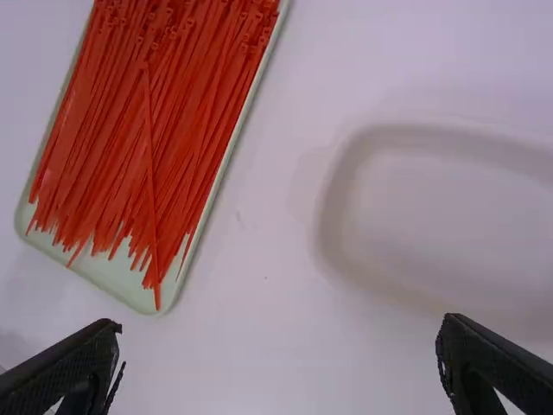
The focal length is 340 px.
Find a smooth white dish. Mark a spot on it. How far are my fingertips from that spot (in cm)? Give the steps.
Where the fingertips would meet: pixel (280, 335), depth ≈ 9.5 cm
Smooth white dish: pixel (333, 217), depth ≈ 28.3 cm
Ahead = object depth − fingertip depth = 28.3 − 9.5 = 18.8 cm
Right of the fingertips ≈ 4.5 cm
Down from the fingertips ≈ -3.0 cm
Total distance = √(ahead² + right² + down²) = √(18.8² + 4.5² + (-3.0)²) = 19.6 cm
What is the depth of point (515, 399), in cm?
6.7
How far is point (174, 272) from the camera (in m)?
0.345
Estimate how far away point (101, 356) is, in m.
0.087
